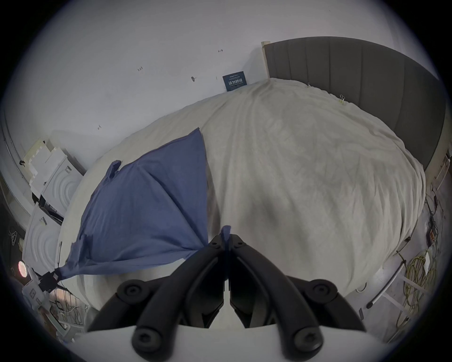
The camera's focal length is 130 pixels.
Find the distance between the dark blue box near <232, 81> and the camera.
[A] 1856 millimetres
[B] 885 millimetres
B
